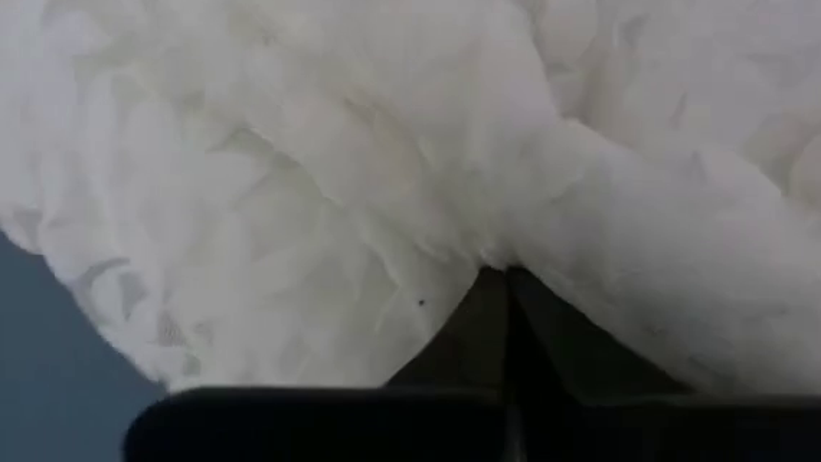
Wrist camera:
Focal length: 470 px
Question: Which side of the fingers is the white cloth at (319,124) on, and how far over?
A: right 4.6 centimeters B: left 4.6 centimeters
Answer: B

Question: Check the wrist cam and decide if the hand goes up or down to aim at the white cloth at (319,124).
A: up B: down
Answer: A

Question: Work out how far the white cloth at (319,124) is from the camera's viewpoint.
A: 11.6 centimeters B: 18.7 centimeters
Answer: A

